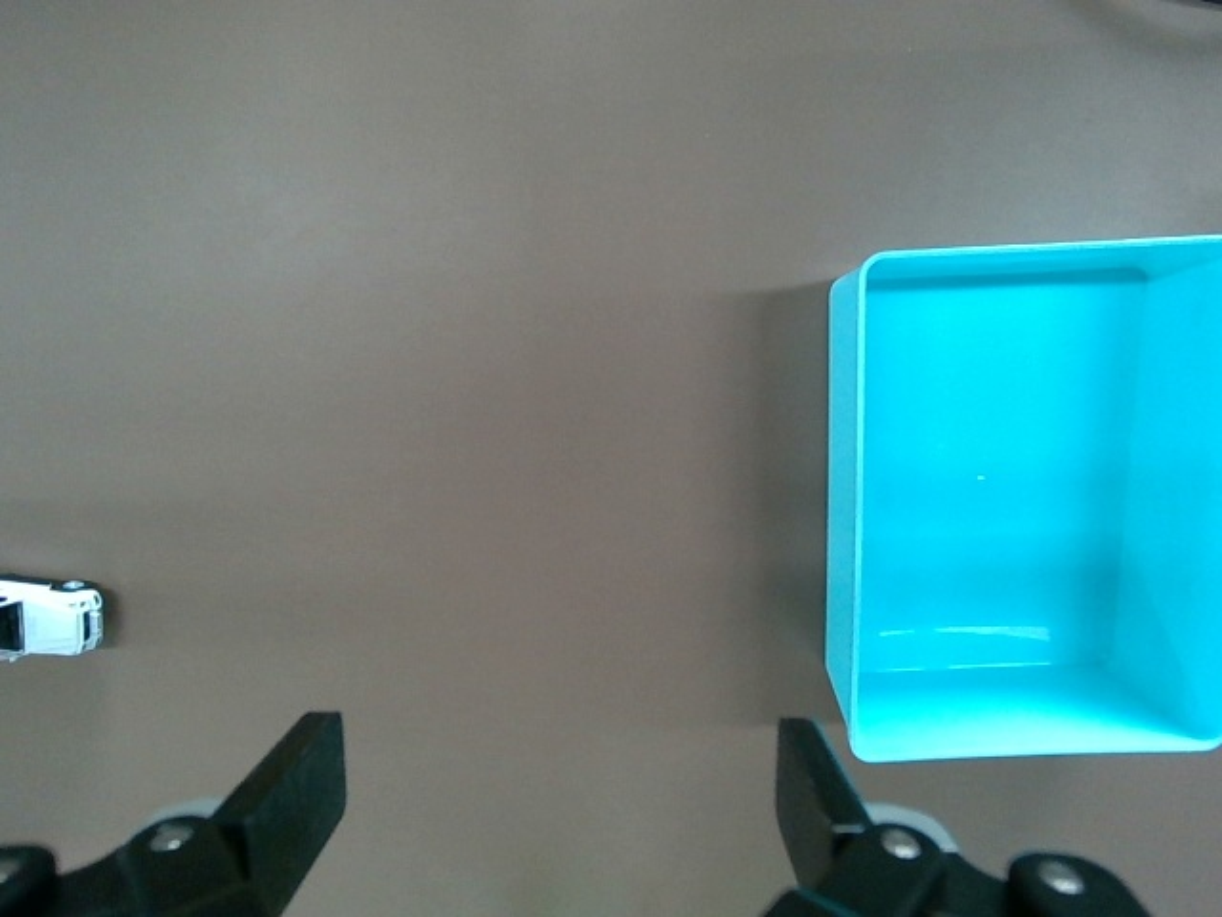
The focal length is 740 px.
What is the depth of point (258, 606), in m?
0.571
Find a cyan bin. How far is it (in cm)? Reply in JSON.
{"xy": [1024, 438], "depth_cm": 53.7}
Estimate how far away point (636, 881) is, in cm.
61.6
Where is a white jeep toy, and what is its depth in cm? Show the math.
Pixel: (48, 616)
Endpoints: (51, 581), (51, 654)
Apparent span = 654 - 581 = 73 px
Real span ~ 5.4 cm
Depth = focal length * real span / apparent span = 740 * 5.4 / 73 = 54.7 cm
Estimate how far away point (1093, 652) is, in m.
0.570
